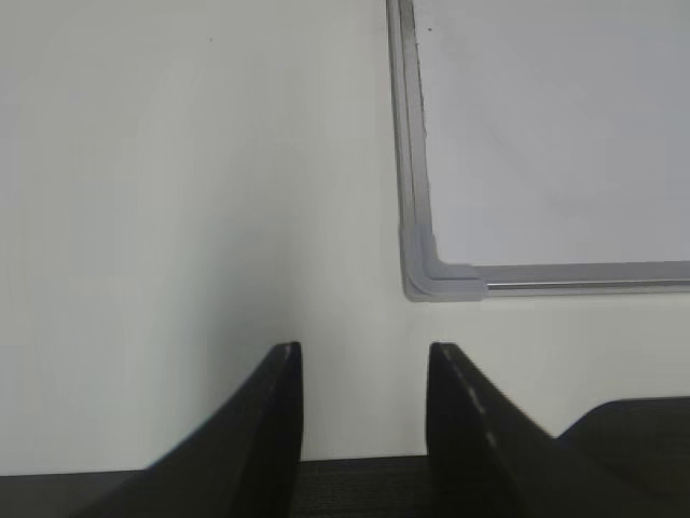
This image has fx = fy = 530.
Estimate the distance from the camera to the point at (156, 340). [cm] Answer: 31.1 centimeters.
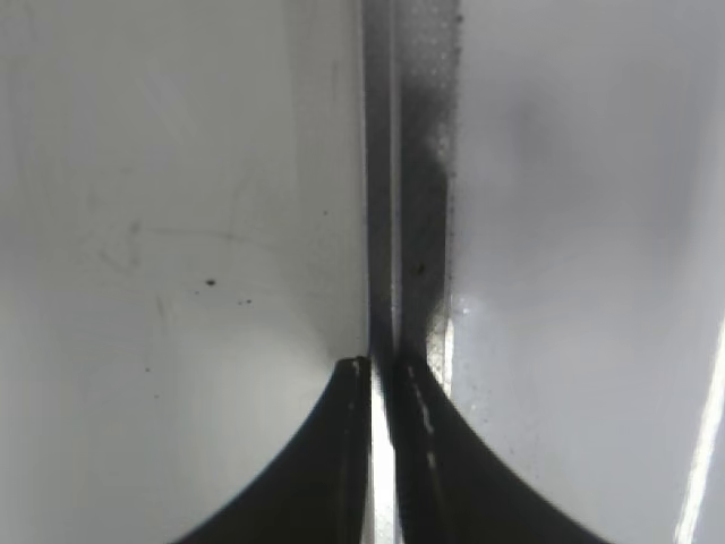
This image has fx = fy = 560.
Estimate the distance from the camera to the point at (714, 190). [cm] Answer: 9.4 centimeters.
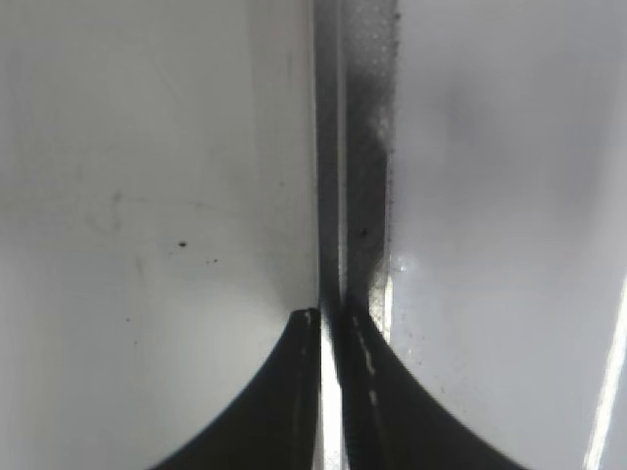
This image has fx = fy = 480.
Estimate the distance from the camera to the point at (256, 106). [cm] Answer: 8.7 centimeters.
